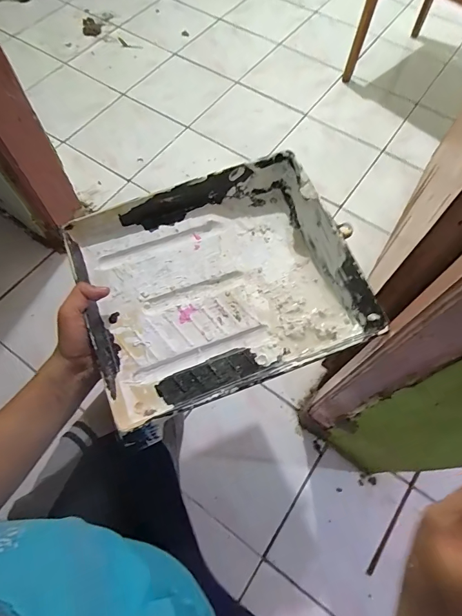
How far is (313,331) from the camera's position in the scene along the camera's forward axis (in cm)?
50.0

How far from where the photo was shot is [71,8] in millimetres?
2054

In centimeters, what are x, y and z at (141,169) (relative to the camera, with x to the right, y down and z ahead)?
(-31.4, -48.6, 128.3)

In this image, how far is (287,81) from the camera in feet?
4.971

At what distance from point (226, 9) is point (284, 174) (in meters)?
1.707

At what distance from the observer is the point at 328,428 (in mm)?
771

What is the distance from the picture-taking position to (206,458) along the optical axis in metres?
0.829

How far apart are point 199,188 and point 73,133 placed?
3.952 feet

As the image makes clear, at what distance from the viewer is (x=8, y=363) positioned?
1025mm

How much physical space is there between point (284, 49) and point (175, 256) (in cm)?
146.8

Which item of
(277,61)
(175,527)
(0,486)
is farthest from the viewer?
(277,61)

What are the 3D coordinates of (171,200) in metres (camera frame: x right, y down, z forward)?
(-0.085, -0.155, 0.526)

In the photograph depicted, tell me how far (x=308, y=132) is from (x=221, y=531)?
4.204 ft

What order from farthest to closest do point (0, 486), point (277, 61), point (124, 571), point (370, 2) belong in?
point (277, 61), point (370, 2), point (0, 486), point (124, 571)

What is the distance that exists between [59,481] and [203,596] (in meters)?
0.256

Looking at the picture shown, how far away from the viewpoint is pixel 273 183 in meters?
0.566

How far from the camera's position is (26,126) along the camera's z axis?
35.85 inches

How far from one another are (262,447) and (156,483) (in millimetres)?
342

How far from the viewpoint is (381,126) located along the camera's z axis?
1422 mm

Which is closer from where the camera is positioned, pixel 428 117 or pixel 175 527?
pixel 175 527

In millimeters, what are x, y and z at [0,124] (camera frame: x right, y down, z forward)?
(-572, -456, 906)

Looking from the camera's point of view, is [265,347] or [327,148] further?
[327,148]

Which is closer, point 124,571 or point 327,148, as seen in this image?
point 124,571
